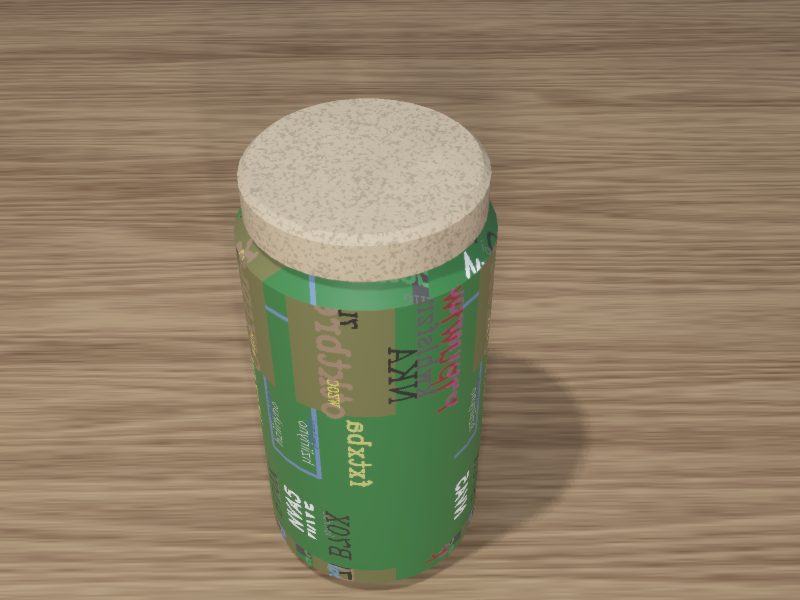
Check the photo: how much farther is the surface at <440, 539> than the jar seen at <368, 329>? Answer: 7.4 cm
Check the photo: how much farther is the surface at <192, 271> than the surface at <298, 271>? Answer: 20.5 cm
Check the photo: how much farther is the surface at <260, 117> than the surface at <306, 184>? Answer: 30.2 cm
Distance from camera to the surface at <349, 168>: does it exceed 10 cm? (yes/no) Answer: Yes
Need depth of the surface at <388, 353> from the camera. Answer: 25.2 cm
Kindly provide the distance between the surface at <192, 271> and the jar seen at <368, 329>. Answer: 22.3 cm
